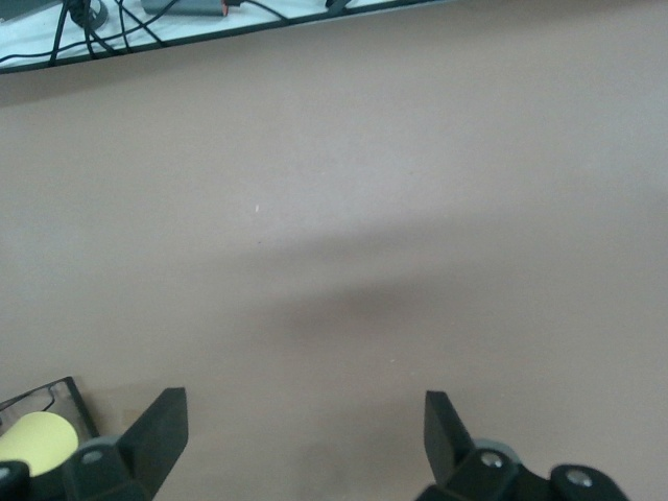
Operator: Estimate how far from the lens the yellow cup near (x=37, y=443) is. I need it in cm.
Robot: Approximately 42.9 cm.
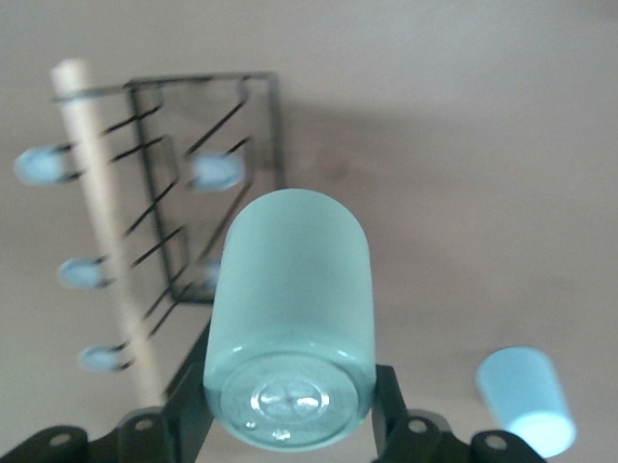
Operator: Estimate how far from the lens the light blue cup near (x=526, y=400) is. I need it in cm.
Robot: Approximately 37.2 cm.
